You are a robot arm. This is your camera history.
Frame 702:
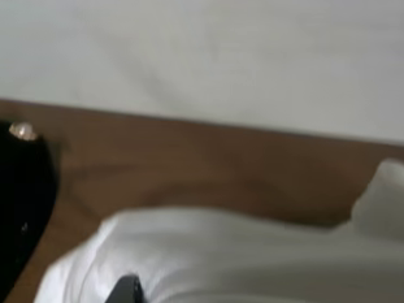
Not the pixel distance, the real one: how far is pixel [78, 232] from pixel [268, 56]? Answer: Straight line: 207 millimeters.
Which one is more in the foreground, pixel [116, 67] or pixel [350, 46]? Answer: Pixel [350, 46], I think.
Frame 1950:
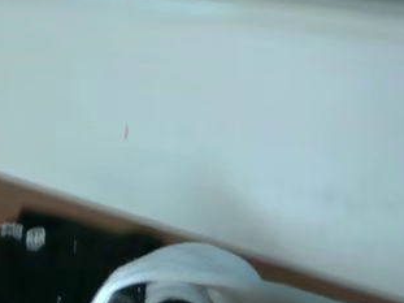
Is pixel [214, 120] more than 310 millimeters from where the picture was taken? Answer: Yes
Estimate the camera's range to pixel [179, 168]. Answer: Its depth is about 605 millimeters.
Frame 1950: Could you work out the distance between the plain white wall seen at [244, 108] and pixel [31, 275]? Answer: Approximately 324 millimeters.
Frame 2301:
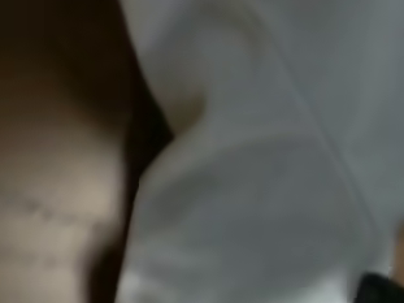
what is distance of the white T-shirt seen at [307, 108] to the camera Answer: Estimated at 107 millimeters.
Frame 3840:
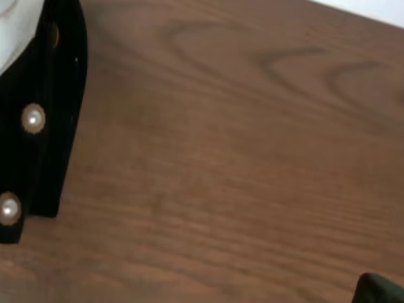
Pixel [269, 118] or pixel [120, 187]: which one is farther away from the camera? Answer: My answer is pixel [269, 118].
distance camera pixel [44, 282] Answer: It's roughly 324 millimeters from the lens.
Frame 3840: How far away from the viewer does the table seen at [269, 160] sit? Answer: 447 millimeters from the camera.
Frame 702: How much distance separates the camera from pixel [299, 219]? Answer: I'd say 334 millimeters.
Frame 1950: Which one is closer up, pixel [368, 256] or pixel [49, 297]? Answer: Closer: pixel [49, 297]
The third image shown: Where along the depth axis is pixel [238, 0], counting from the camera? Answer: 94 millimeters from the camera.
